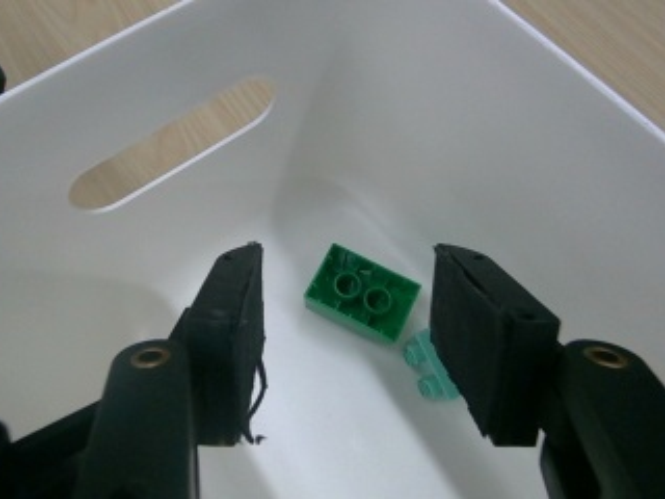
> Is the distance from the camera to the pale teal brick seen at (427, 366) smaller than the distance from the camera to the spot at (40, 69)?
yes
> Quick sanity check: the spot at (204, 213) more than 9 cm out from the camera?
yes
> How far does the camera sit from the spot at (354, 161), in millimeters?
The camera is 231 mm from the spot at (354, 161).
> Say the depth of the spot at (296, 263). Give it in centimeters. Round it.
Its depth is about 25 cm.
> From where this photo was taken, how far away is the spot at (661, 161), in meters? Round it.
0.11 m, roughly.
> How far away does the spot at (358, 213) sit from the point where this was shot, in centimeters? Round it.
I'd say 25 cm.
